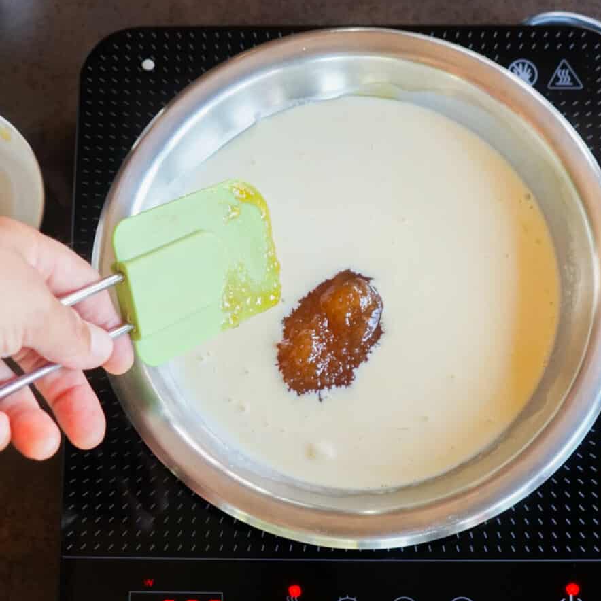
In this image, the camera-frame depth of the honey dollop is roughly 0.54 meters.
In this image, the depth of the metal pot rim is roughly 0.49 meters.
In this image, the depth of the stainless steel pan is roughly 0.55 meters.
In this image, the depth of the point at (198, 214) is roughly 0.49 meters.
